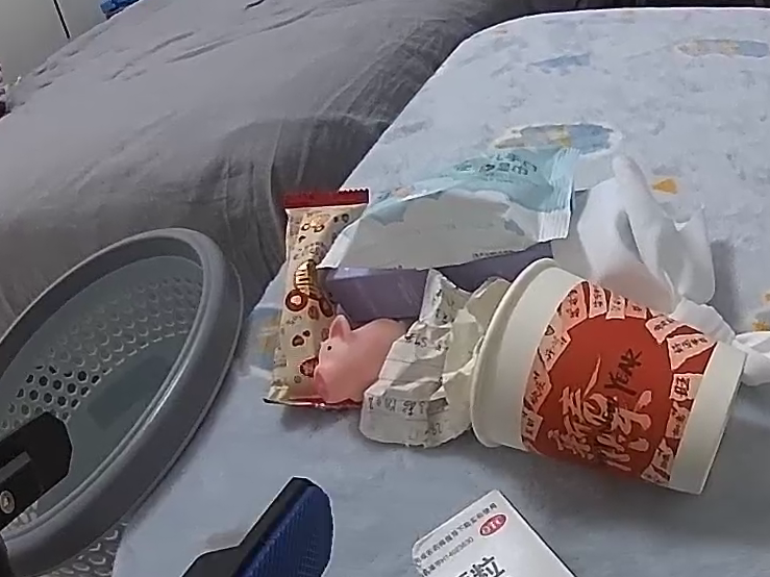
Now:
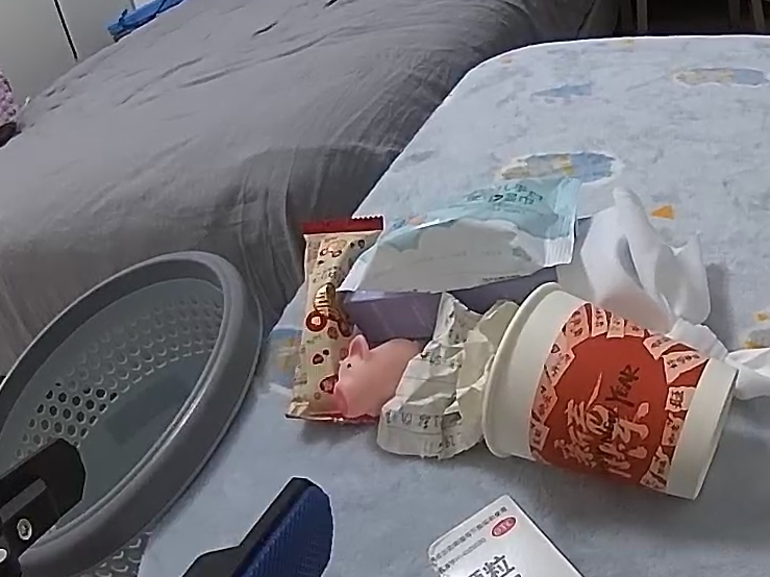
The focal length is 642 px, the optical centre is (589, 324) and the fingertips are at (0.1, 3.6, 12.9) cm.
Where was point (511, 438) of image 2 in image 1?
[501, 427]
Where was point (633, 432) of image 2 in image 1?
[634, 423]
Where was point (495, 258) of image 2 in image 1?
[486, 232]
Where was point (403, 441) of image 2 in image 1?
[387, 428]
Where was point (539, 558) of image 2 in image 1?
[531, 560]
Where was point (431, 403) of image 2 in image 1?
[417, 388]
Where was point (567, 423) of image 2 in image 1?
[562, 412]
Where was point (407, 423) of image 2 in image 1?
[392, 409]
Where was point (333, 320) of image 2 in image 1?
[314, 298]
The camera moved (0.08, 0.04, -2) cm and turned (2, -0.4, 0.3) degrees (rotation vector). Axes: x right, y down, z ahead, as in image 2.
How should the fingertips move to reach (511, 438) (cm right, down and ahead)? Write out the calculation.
Same point in image 1: (501, 427)
Lens distortion: small
With the camera's turn undone = (501, 427) rotated by (-2, 0.4, -0.3) degrees = (506, 450)
Disparity in y = 450 - 438 = 12 px
Pixels from centre = 450 - 324 = 126 px
Depth = (focal length * move down - pixels from centre * move ahead) / disparity = (642 * 0.04 - 126 * (-2)) / 12 = (25.68 - (-252)) / 12 = 277.68 / 12 = 23.1 cm
Right of the camera = (x - centre x) * depth / focal length = (511 - 589) * 23.1 / 642 = -2.8 cm
Down from the camera = (y - centre y) * depth / focal length = (438 - 324) * 23.1 / 642 = 4.1 cm
Offset = (right, down, depth) - fingertips = (-2.8, 4.1, 23.1) - (0.1, 3.6, 12.9) = (-2.9, 0.5, 10.2) cm
Would the fingertips close on that exact spot? no
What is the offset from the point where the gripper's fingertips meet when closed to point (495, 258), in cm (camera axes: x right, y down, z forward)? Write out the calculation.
Same point in image 1: (486, 232)
Lens distortion: small
With the camera's turn undone = (486, 232) rotated by (-2, 0.4, -0.3) degrees = (491, 255)
Disparity in x = 491 - 495 = -4 px, too small to triangulate
Depth: about 28.3 cm
Right of the camera = (x - centre x) * depth / focal length = (495 - 589) * 28.3 / 642 = -4.1 cm
Down from the camera = (y - centre y) * depth / focal length = (258 - 324) * 28.3 / 642 = -2.9 cm
Offset = (right, down, depth) - fingertips = (-4.1, -2.9, 28.3) - (0.1, 3.6, 12.9) = (-4.2, -6.5, 15.4) cm
Would the fingertips close on that exact spot? no
